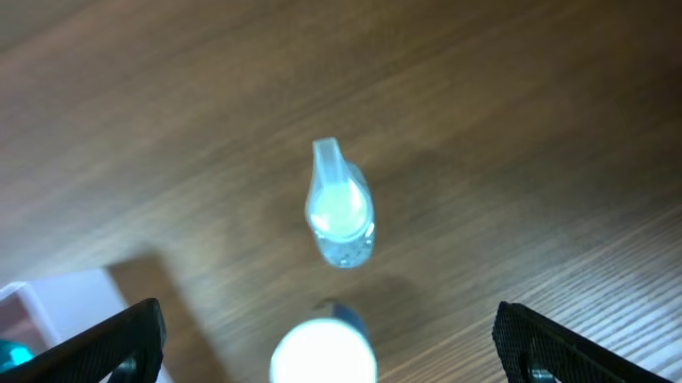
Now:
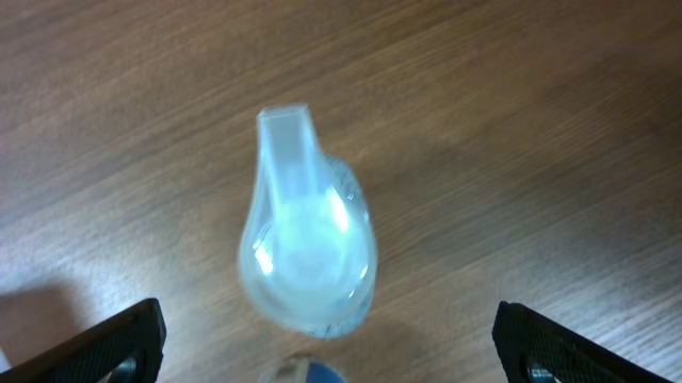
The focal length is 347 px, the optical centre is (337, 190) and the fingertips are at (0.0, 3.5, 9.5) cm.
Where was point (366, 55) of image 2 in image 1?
[368, 87]
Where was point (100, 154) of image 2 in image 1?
[182, 163]
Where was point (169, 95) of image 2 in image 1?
[229, 120]
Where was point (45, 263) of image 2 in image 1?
[146, 240]
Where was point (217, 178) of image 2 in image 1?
[264, 178]
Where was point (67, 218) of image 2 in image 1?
[160, 209]
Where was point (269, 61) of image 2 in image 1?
[298, 93]
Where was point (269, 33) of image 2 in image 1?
[298, 73]
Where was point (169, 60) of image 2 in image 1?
[228, 95]
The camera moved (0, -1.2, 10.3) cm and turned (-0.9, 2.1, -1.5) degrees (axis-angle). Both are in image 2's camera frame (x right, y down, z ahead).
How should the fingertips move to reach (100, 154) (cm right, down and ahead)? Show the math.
Same point in image 1: (182, 163)
Lens distortion: small
Corrected for the turn = (182, 163) rotated by (0.9, -2.1, 1.5) degrees = (167, 153)
Parallax in x = 167 - 100 = 67 px
Pixels from centre = 167 - 337 = -170 px
Depth = (focal length * move right - pixels from centre * move ahead) / parallax = (347 * 0 - (-170) * 10.3) / 67 = (0 - (-1751)) / 67 = 1751 / 67 = 26.1 cm
Right of the camera ≈ -18.1 cm
Down from the camera ≈ -2.7 cm
Offset = (right, down, depth) - fingertips = (-18.1, -2.7, 26.1) - (0.0, 3.5, 9.5) = (-18.1, -6.2, 16.6) cm
Between the fingers? no
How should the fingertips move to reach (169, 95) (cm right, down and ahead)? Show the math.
Same point in image 1: (229, 120)
Lens distortion: small
Corrected for the turn = (229, 120) rotated by (0.9, -2.1, 1.5) degrees = (216, 110)
Parallax in x = 216 - 169 = 47 px
Pixels from centre = 216 - 337 = -121 px
Depth = (focal length * move right - pixels from centre * move ahead) / parallax = (347 * 0 - (-121) * 10.3) / 47 = (0 - (-1246.3)) / 47 = 1246.3 / 47 = 26.5 cm
Right of the camera ≈ -13.0 cm
Down from the camera ≈ -7.4 cm
Offset = (right, down, depth) - fingertips = (-13.0, -7.4, 26.5) - (0.0, 3.5, 9.5) = (-13.0, -10.9, 17.0) cm
Between the fingers? no
